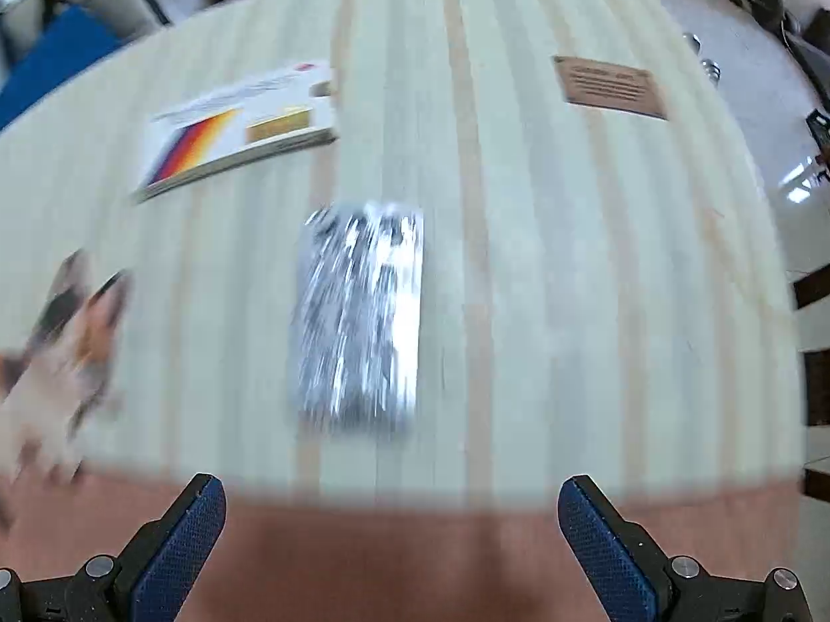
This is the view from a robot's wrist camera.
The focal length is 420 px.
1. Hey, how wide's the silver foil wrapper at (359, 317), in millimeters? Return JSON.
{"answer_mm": 69}
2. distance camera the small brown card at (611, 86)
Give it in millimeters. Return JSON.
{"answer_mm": 208}
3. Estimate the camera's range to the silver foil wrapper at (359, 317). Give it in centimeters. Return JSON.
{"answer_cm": 21.3}
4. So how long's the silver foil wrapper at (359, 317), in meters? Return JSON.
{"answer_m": 0.125}
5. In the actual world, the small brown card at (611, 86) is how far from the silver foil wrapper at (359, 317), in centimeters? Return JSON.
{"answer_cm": 23.9}
